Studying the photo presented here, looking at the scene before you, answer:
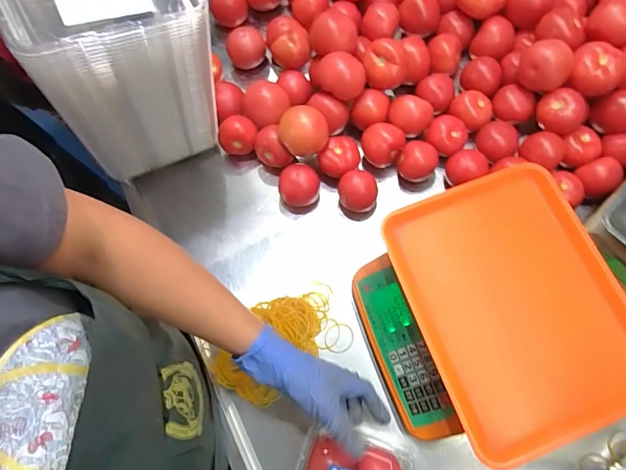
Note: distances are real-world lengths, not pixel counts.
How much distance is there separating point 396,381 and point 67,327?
38.9cm

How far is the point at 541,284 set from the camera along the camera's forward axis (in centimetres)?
47.5

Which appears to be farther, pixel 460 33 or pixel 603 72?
pixel 460 33

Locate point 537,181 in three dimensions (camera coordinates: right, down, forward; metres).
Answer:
(0.282, -0.067, 0.478)

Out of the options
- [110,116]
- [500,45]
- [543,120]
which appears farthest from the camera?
[500,45]

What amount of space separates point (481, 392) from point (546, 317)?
122 millimetres

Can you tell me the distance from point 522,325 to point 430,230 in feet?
0.535

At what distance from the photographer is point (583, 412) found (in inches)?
15.64

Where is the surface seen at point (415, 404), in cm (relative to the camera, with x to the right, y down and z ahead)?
(12.8, 20.9, 48.4)

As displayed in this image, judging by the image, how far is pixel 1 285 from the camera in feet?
0.723

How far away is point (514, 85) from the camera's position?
1.951 feet

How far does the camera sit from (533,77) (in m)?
0.556

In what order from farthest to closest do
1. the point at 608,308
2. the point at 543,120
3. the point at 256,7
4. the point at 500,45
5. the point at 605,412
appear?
the point at 256,7 → the point at 500,45 → the point at 543,120 → the point at 608,308 → the point at 605,412

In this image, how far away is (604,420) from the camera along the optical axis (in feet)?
1.279

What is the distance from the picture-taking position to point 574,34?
56.3 cm

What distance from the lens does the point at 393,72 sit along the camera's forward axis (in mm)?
590

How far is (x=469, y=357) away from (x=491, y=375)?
0.032 metres

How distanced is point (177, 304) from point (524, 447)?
372 mm

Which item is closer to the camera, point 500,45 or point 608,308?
point 608,308

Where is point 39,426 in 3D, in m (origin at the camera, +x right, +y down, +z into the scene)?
(-0.139, 0.098, 0.214)

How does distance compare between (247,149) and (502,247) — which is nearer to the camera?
(502,247)

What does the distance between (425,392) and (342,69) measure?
0.458 metres

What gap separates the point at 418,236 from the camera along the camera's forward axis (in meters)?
0.528
